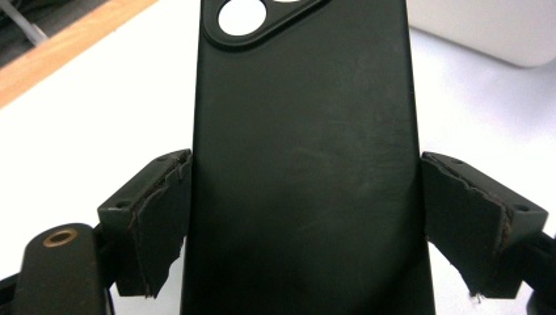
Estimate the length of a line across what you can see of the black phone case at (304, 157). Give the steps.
Real span ≈ 6.9 cm
Endpoints: (194, 157), (418, 157)
Span in pixels = 418 - 194 = 224 px
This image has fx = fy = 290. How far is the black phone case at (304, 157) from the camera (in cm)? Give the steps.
Depth = focal length · real span / span in pixels = 290 · 6.9 / 224 = 8.9 cm
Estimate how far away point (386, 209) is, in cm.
8.4
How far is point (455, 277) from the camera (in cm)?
16.4
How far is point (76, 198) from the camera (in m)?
0.212
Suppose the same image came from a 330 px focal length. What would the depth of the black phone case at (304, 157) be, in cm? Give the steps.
Depth = focal length · real span / span in pixels = 330 · 6.9 / 224 = 10.2 cm
